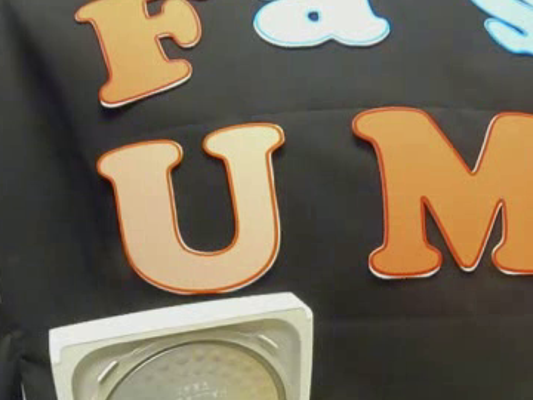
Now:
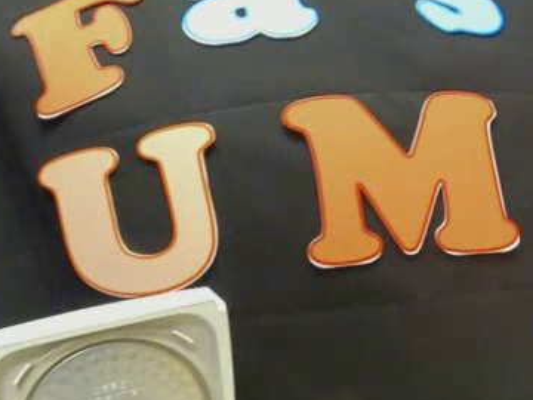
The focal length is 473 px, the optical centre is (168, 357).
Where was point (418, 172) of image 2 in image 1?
[480, 190]
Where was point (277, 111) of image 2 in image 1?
[347, 119]
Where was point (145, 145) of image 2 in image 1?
[212, 142]
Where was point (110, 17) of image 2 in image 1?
[179, 9]
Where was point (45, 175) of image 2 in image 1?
[104, 165]
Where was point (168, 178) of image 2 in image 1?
[233, 177]
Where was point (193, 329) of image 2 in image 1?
[278, 334]
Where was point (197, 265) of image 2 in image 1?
[257, 266]
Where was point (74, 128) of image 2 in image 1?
[137, 119]
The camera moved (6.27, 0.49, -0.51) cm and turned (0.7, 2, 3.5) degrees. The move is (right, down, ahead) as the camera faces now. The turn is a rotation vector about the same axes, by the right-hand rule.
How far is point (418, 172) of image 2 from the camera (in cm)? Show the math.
Same point in image 1: (480, 190)
Lens distortion: too large to triangulate
Depth ≈ 58.3 cm
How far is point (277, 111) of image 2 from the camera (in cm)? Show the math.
Same point in image 1: (347, 119)
Lens distortion: too large to triangulate
Depth ≈ 63.5 cm
